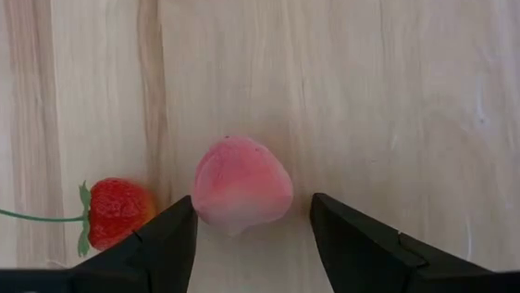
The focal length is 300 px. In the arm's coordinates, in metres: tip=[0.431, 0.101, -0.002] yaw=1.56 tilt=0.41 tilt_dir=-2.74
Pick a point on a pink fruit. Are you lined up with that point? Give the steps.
Pink fruit: at (243, 194)
Going straight down, the gripper lands at: (254, 206)
Error right in the image ≈ -0.002 m
Error up in the image ≈ 0.006 m
Image right, in the arm's axes = (cos(yaw), sin(yaw)) = (cos(1.56), sin(1.56)) = (0.011, 1.000)
Image up, in the arm's axes = (-sin(yaw), cos(yaw)) = (-1.000, 0.011)
Move = error right × image right + error up × image up = -0.002 × (0.011, 1.000) + 0.006 × (-1.000, 0.011) = (-0.006, -0.002) m
Goal = tip + move = (0.431, 0.101) + (-0.006, -0.002) = (0.425, 0.099) m
Length of the move = √((-0.006)² + (-0.002)²) = 0.006 m
Lined up (within 0.02 m)? 0.006 < 0.02, so yes
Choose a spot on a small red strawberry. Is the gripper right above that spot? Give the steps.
Small red strawberry: at (119, 209)
Going straight down, the gripper lands at: (254, 206)
Error right in the image ≈ -0.047 m
Error up in the image ≈ -0.001 m
Image right, in the arm's axes = (cos(yaw), sin(yaw)) = (cos(1.56), sin(1.56)) = (0.011, 1.000)
Image up, in the arm's axes = (-sin(yaw), cos(yaw)) = (-1.000, 0.011)
Move = error right × image right + error up × image up = -0.047 × (0.011, 1.000) + (-0.001) × (-1.000, 0.011) = (0.000, -0.047) m
Goal = tip + move = (0.431, 0.101) + (0.000, -0.047) = (0.431, 0.054) m
Length of the move = √(0.000² + (-0.047)²) = 0.047 m
Lined up (within 0.02 m)? 0.047 ≥ 0.02, so no
